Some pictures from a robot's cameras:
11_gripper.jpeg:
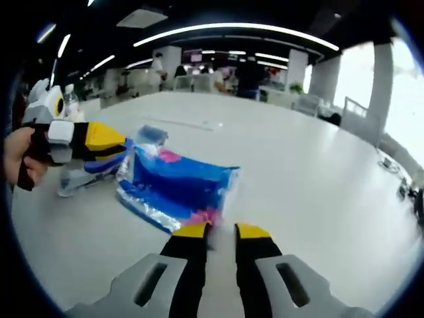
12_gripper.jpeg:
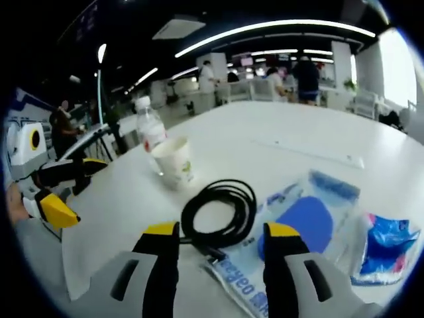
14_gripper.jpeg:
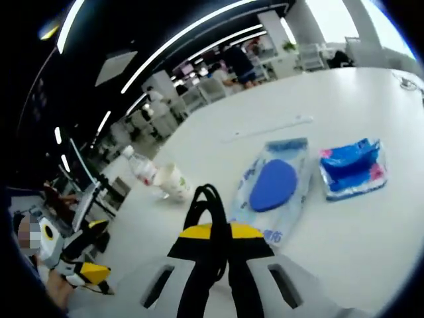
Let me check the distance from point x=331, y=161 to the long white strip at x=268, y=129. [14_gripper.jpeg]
Around 232 millimetres.

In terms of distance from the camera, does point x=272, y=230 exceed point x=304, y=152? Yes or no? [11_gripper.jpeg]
no

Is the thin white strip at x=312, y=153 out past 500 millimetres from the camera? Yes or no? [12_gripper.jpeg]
no

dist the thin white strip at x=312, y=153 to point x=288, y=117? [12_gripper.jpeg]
Roughly 291 millimetres in a straight line.

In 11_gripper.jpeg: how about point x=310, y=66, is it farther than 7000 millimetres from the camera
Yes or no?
no

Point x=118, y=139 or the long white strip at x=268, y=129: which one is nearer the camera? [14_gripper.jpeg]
The long white strip at x=268, y=129 is nearer the lens.

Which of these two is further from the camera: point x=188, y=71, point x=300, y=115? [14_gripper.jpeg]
Point x=188, y=71, by depth.

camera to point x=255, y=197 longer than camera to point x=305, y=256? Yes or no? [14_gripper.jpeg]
yes

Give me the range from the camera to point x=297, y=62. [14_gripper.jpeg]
2034 millimetres from the camera.

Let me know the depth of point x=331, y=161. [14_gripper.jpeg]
I'd estimate 167 millimetres.

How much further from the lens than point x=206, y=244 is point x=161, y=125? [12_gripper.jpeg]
140 millimetres.

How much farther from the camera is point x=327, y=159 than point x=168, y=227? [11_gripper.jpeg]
Point x=327, y=159 is farther by 142 millimetres.

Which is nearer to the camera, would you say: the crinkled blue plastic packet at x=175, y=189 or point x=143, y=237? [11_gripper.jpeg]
The closer one is point x=143, y=237.

